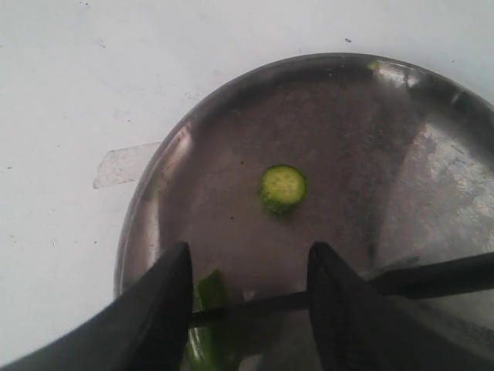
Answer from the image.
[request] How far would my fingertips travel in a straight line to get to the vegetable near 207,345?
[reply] Approximately 7.7 cm.
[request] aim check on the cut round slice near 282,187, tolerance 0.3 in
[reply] No.
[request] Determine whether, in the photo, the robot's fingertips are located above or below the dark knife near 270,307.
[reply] Above.
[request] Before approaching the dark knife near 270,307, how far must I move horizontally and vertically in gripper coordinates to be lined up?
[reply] Right by 1.0 cm, down by 5.8 cm.
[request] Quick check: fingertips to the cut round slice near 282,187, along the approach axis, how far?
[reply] Approximately 8.1 cm.
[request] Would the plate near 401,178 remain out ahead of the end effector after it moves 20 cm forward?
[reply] No.
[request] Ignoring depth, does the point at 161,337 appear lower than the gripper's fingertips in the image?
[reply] Yes.
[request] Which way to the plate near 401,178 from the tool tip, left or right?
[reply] Right.
